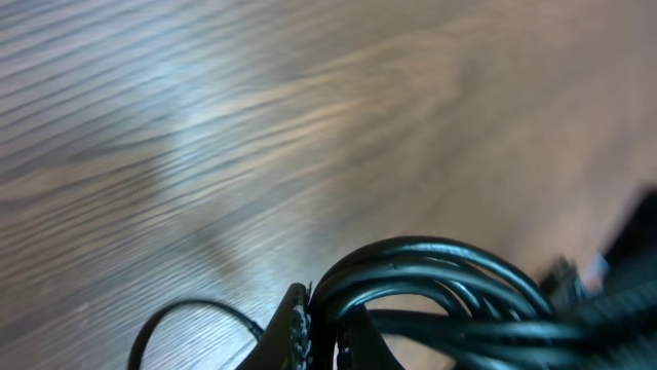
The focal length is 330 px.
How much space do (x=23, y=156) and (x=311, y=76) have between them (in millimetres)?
186

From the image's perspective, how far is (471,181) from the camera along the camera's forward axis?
365 mm

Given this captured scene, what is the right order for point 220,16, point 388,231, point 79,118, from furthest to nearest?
1. point 388,231
2. point 220,16
3. point 79,118

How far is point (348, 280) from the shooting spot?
0.09m

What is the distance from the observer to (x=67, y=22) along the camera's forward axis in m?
0.18

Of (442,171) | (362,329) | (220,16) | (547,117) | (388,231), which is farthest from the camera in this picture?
(547,117)

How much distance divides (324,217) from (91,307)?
0.17 metres

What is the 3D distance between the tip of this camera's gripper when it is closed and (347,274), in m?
0.01

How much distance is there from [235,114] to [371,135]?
0.387 ft

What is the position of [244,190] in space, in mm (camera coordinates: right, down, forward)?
(-62, 4, 245)

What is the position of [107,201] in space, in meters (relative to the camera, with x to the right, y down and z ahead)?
(-0.137, 0.010, 0.204)

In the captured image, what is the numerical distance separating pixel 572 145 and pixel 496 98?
0.18 metres

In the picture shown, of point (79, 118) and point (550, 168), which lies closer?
point (79, 118)

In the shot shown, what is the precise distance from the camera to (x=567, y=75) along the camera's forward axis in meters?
0.43

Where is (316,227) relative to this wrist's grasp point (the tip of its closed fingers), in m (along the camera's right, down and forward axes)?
(-0.010, 0.001, 0.183)

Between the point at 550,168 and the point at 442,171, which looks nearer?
the point at 442,171

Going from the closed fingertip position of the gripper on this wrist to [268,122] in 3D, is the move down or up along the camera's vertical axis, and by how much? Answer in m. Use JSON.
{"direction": "up", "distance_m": 0.080}

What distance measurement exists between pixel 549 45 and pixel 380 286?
45.4 centimetres

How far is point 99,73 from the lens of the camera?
7.64 inches

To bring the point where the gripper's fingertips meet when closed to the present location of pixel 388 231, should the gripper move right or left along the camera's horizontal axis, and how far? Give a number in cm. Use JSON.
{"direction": "right", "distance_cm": 5.7}

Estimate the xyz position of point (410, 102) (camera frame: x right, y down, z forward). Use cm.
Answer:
(7.5, -7.7, 31.0)

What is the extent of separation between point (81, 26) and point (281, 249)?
0.626 feet

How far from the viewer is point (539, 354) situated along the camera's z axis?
100 mm

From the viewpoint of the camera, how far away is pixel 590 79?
463mm

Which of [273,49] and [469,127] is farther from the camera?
[469,127]

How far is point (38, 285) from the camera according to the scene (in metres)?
0.19

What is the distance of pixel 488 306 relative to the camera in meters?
0.10
